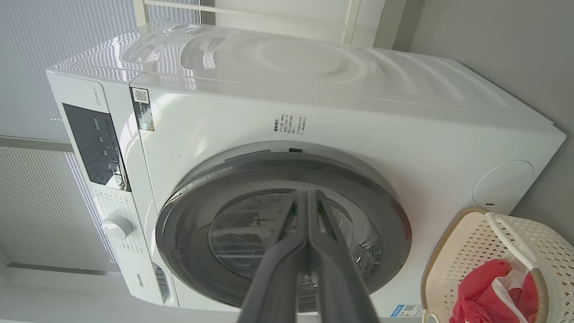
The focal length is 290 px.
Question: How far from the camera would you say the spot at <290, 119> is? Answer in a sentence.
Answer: The spot at <290, 119> lies at roughly 43.4 cm from the camera.

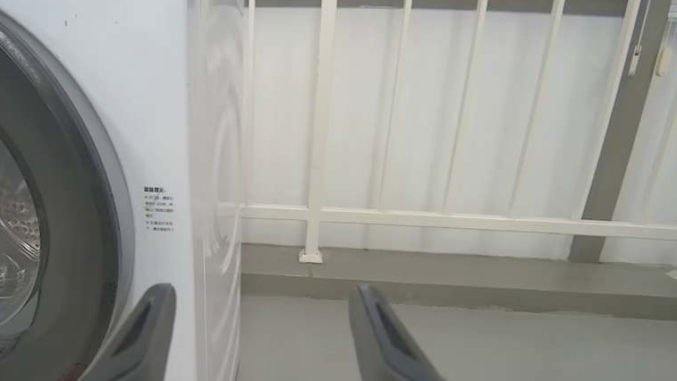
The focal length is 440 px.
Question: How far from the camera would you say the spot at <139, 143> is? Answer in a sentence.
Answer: The spot at <139, 143> lies at roughly 41.5 cm from the camera.

